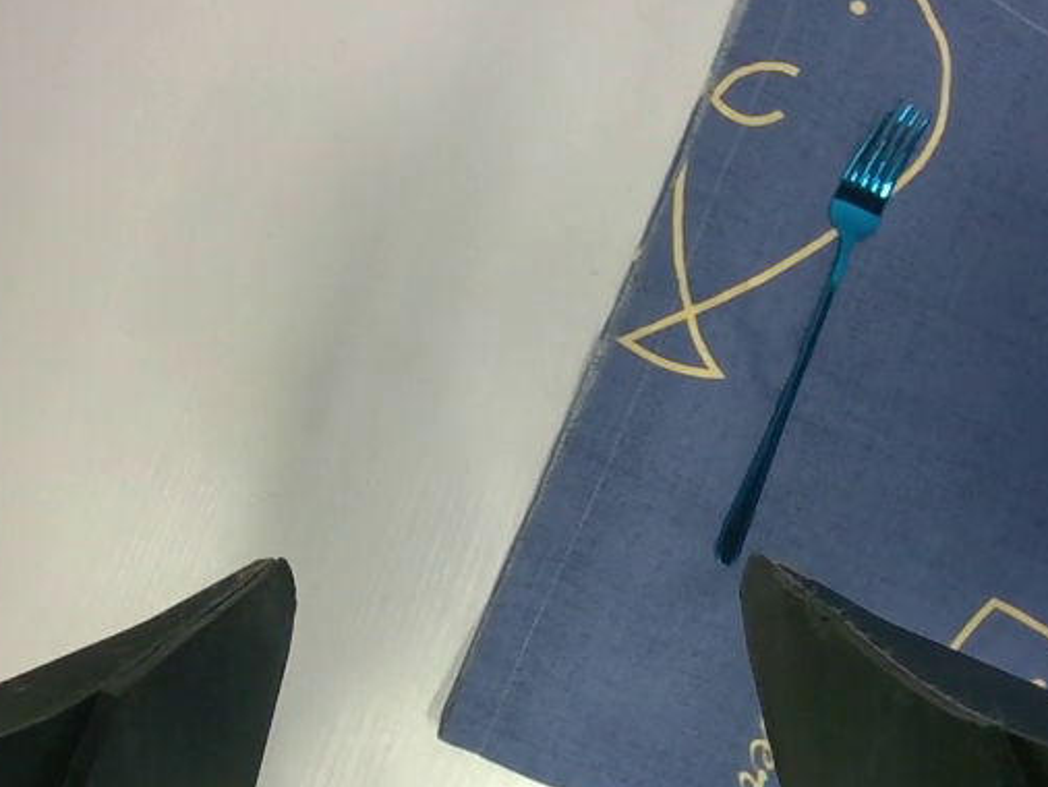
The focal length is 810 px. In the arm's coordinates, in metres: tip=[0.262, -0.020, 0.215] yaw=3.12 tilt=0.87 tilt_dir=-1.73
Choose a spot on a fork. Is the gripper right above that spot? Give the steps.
Fork: at (868, 179)
Spot straight below the gripper: (447, 517)
Gap right in the image ≈ 0.188 m
Gap up in the image ≈ 0.149 m
Image right, in the arm's axes = (cos(yaw), sin(yaw)) = (cos(3.12), sin(3.12)) = (-1.000, 0.022)
Image up, in the arm's axes = (-sin(yaw), cos(yaw)) = (-0.022, -1.000)
Move = gap right × image right + gap up × image up = 0.188 × (-1.000, 0.022) + 0.149 × (-0.022, -1.000) = (-0.191, -0.145) m
New position = tip + move = (0.262, -0.020) + (-0.191, -0.145) = (0.071, -0.165) m
Distance to move = √((-0.191)² + (-0.145)²) = 0.240 m
Lined up (within 0.02 m)? 0.240 ≥ 0.02, so no
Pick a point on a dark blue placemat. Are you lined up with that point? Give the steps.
Dark blue placemat: at (966, 479)
Spot straight below the gripper: (447, 517)
Gap right in the image ≈ 0.240 m
Gap up in the image ≈ 0.014 m
Image right, in the arm's axes = (cos(yaw), sin(yaw)) = (cos(3.12), sin(3.12)) = (-1.000, 0.022)
Image up, in the arm's axes = (-sin(yaw), cos(yaw)) = (-0.022, -1.000)
Move = gap right × image right + gap up × image up = 0.240 × (-1.000, 0.022) + 0.014 × (-0.022, -1.000) = (-0.240, -0.009) m
New position = tip + move = (0.262, -0.020) + (-0.240, -0.009) = (0.022, -0.029) m
Distance to move = √((-0.240)² + (-0.009)²) = 0.240 m
Lined up (within 0.02 m)? 0.240 ≥ 0.02, so no
